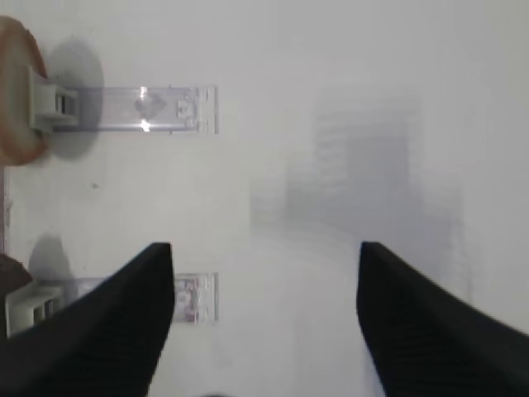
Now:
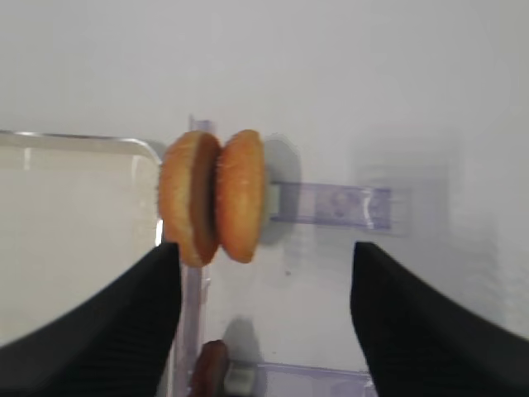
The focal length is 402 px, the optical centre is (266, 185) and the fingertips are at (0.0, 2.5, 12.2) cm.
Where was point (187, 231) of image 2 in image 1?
out of view
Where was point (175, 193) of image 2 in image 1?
out of view
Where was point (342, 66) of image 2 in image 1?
out of view
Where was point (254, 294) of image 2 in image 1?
[60, 210]
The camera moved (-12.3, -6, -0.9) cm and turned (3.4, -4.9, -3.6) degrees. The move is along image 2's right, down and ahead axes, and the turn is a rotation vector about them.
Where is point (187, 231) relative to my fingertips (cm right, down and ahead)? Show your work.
In image 1: out of view, so can't triangulate
Depth ≈ 23.4 cm
Right of the camera = (x − centre x) × depth ÷ focal length = (187 − 266) × 23.4 ÷ 402 = -4.6 cm
Down from the camera = (y − centre y) × depth ÷ focal length = (231 − 185) × 23.4 ÷ 402 = 2.7 cm
Offset = (right, down, depth) − fingertips = (-4.6, 2.7, 23.4) − (0.0, 2.5, 12.2) = (-4.6, 0.2, 11.2) cm
Between the fingers? no
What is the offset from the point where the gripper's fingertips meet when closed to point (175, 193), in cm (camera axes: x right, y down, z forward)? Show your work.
In image 1: out of view, so can't triangulate
Depth ≈ 23.1 cm
Right of the camera = (x − centre x) × depth ÷ focal length = (175 − 266) × 23.1 ÷ 402 = -5.2 cm
Down from the camera = (y − centre y) × depth ÷ focal length = (193 − 185) × 23.1 ÷ 402 = 0.5 cm
Offset = (right, down, depth) − fingertips = (-5.2, 0.5, 23.1) − (0.0, 2.5, 12.2) = (-5.2, -2.0, 10.9) cm
Between the fingers? no
